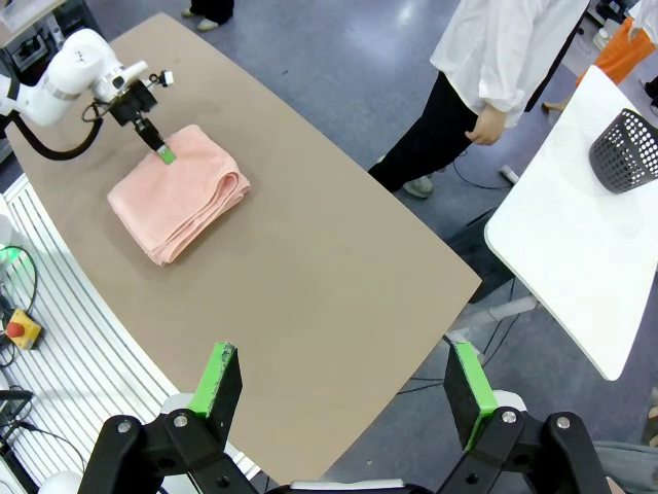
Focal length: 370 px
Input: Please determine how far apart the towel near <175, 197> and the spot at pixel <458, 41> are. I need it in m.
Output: 0.8 m
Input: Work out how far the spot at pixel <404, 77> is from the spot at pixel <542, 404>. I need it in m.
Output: 2.1 m
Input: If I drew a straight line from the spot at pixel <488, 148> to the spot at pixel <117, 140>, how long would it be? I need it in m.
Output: 2.0 m
